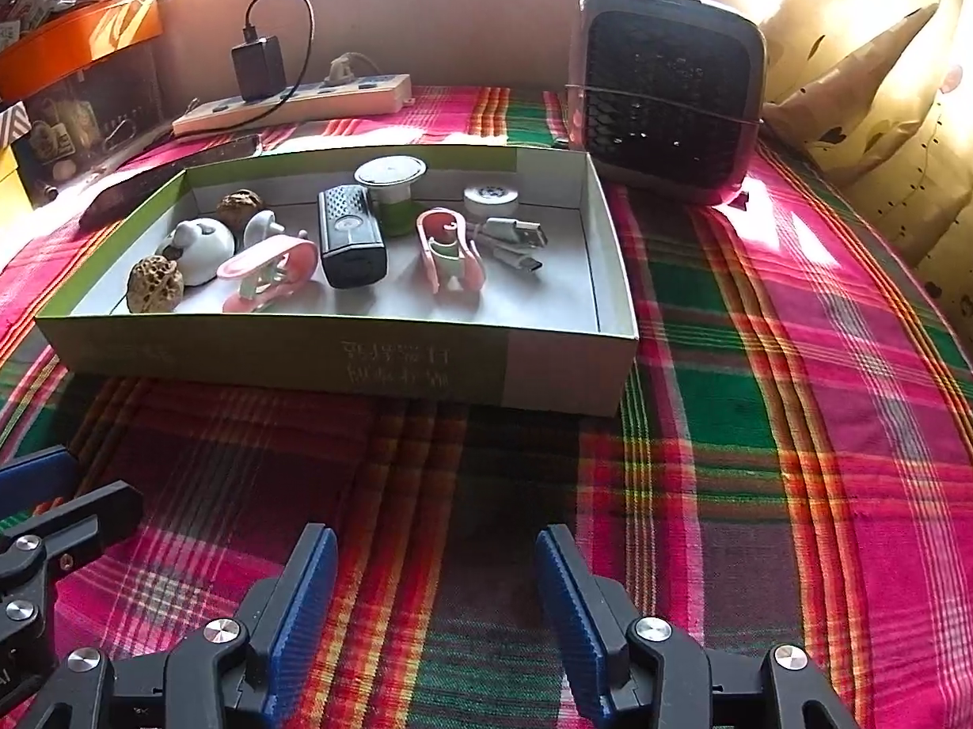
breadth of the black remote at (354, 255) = 26 mm
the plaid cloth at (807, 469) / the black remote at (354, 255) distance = 192 mm
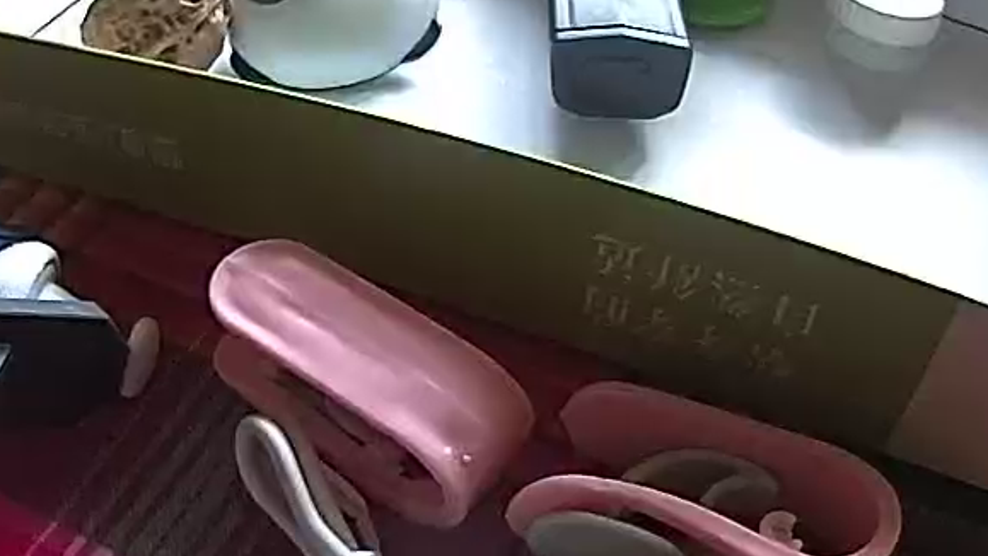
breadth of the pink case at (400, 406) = 22 mm
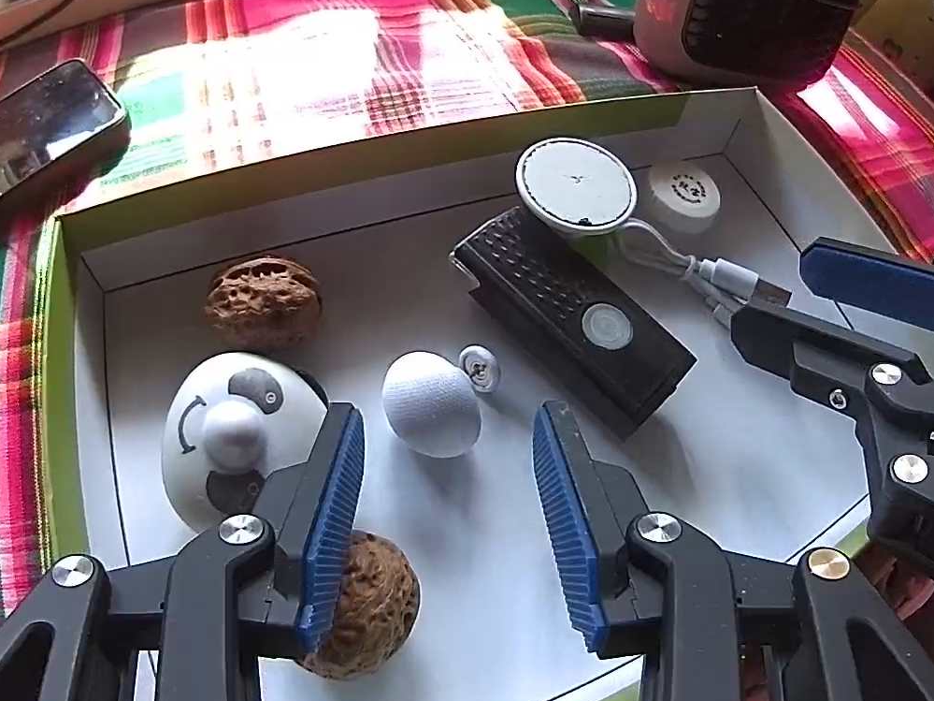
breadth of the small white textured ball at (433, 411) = 21 mm
